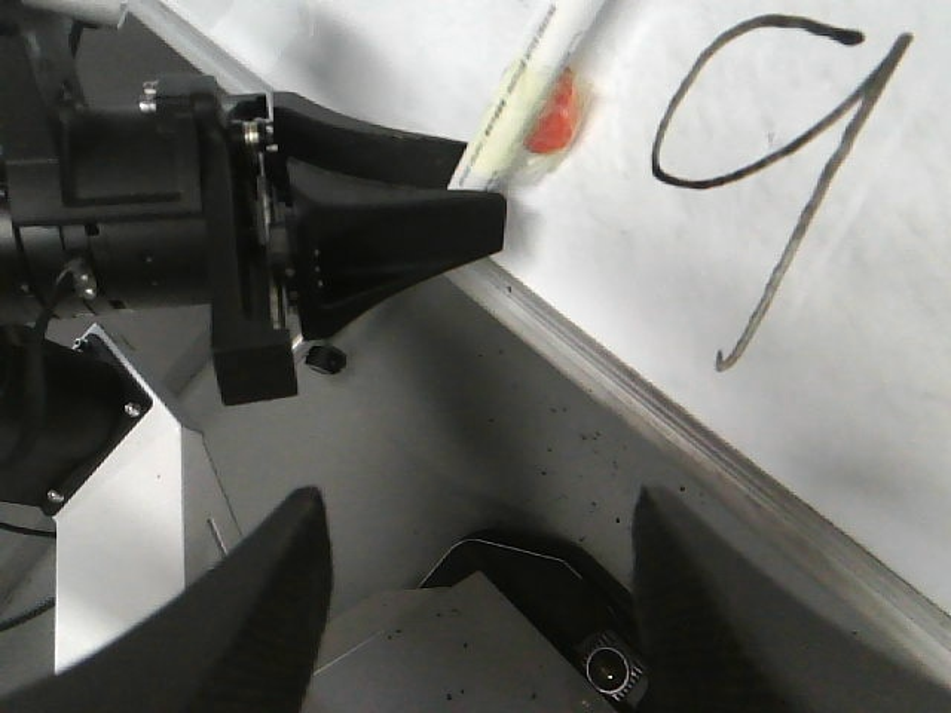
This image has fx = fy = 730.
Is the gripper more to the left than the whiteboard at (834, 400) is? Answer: Yes.
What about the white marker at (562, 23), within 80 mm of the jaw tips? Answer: No.
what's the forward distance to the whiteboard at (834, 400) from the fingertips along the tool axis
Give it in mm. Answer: 88 mm.
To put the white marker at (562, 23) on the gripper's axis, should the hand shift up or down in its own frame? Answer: Up.
